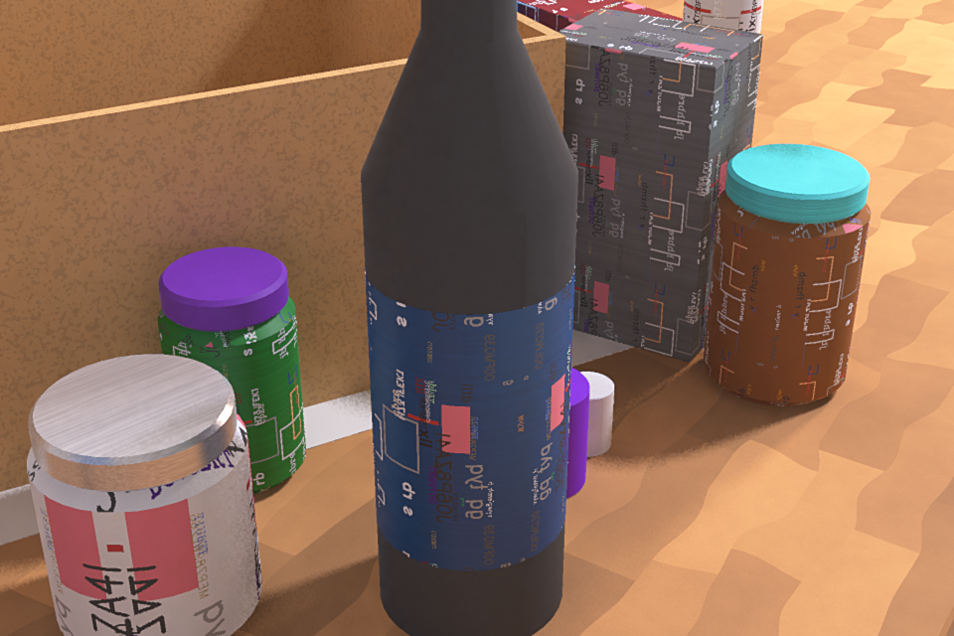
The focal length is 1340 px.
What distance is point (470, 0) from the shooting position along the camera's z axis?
422 mm

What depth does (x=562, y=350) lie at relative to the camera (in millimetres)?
481

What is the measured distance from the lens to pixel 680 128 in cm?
65.9

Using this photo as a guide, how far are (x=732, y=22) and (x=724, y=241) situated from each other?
0.953ft

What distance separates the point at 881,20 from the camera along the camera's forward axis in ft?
4.160

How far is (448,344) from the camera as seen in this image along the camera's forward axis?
0.458 metres

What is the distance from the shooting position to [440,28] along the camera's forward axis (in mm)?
429

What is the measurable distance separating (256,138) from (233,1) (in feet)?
1.009

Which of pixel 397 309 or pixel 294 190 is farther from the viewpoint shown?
pixel 294 190

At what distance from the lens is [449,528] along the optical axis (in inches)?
19.52

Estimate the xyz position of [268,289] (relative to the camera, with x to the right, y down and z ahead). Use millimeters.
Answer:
(-89, -12, 571)

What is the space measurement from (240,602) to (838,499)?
272 millimetres

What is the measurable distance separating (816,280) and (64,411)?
1.144ft

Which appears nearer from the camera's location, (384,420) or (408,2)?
(384,420)

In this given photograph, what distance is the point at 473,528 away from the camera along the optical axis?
1.623ft

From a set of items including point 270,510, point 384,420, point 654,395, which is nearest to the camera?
point 384,420

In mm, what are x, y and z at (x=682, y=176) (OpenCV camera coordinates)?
(102, -71, 669)

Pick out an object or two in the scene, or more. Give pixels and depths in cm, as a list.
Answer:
- box (652, 169): 67.6 cm
